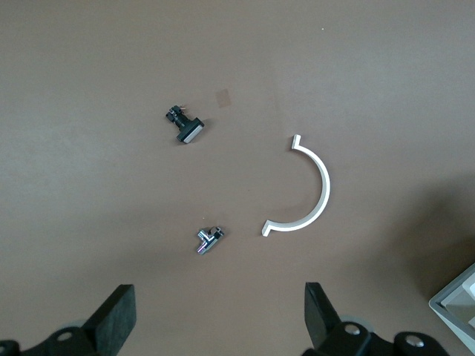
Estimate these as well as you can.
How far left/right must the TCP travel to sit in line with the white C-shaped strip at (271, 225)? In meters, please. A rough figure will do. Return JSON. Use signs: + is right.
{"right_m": 0.07}
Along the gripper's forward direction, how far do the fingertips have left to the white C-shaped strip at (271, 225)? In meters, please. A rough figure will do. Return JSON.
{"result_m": 0.37}
